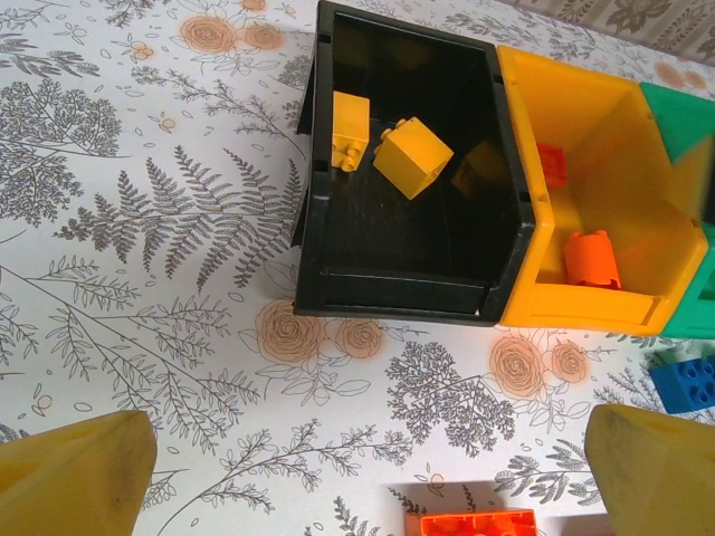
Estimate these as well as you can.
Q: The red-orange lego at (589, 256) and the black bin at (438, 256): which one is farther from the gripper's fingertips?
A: red-orange lego
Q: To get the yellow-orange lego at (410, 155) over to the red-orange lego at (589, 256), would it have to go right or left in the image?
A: right
